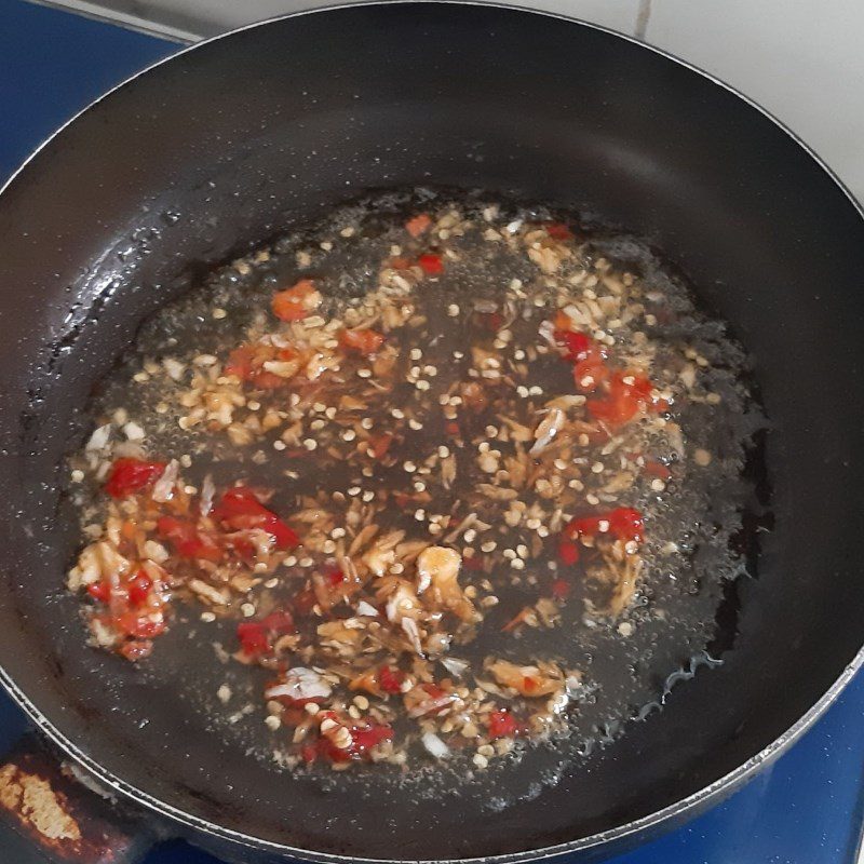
If you measured the red chili piece located at (x=254, y=516) with a tape, what would you get along its longest side?
A. 2.4 centimetres
B. 0.7 centimetres
C. 1.3 centimetres
A
how big is the fried garlic bit located at (x=528, y=677) lengthwise
A. 1.9 centimetres
B. 3.2 centimetres
A
Hey, how wide's the fried garlic bit located at (x=528, y=677)?
0.7 centimetres
What is the depth value of the red chili piece located at (x=254, y=516)?
A. 9.1 centimetres
B. 37.8 centimetres
C. 18.6 centimetres
D. 4.5 centimetres
B
How far into the scene is the fried garlic bit located at (x=528, y=677), counting from the camera?
A. 35.9 centimetres
B. 8.3 centimetres
C. 17.2 centimetres
D. 75.0 centimetres
A
